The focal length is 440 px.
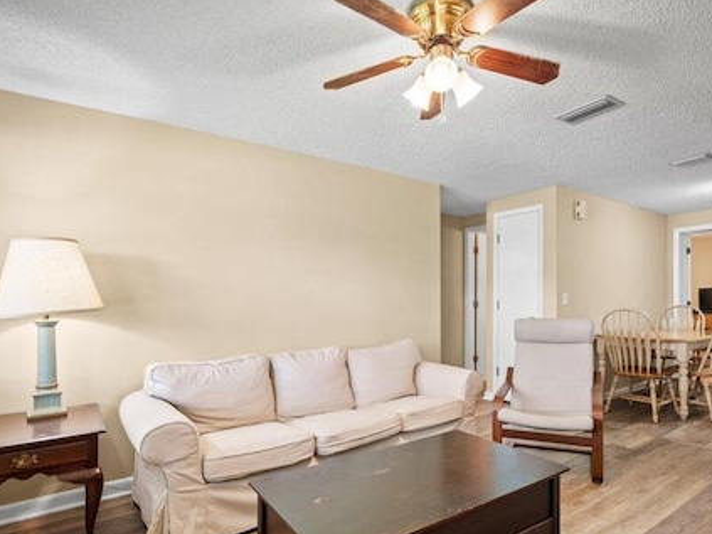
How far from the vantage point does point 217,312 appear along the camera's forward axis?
3.07 metres

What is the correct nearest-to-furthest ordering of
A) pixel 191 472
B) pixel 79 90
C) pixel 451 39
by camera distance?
1. pixel 451 39
2. pixel 191 472
3. pixel 79 90

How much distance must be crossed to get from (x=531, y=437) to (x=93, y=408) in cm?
261

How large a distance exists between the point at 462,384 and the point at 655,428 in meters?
2.01

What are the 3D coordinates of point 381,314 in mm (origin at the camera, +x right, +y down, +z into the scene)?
(237, 418, 3769)

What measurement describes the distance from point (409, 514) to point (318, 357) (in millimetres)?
1688

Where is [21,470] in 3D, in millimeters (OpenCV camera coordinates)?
(-1359, 845, 1892)

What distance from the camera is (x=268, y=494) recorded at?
5.50 ft

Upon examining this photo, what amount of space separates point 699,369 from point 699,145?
2.20 metres

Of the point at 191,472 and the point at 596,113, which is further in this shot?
the point at 596,113

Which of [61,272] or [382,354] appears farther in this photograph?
[382,354]

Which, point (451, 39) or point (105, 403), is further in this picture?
point (105, 403)

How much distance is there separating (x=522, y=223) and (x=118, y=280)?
368 cm

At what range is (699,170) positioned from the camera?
3.64 m

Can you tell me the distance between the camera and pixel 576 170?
3.77 m

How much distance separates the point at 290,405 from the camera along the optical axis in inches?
111

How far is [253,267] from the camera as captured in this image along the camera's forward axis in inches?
127

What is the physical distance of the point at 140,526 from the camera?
229 cm

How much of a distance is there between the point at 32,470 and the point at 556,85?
3.02 m

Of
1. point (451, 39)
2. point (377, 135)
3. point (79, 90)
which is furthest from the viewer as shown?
point (377, 135)

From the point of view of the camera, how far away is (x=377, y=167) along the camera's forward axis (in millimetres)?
3771

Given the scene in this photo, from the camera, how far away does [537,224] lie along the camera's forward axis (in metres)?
4.40

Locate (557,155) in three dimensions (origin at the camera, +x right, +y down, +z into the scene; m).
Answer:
(1.60, -0.86, 3.39)
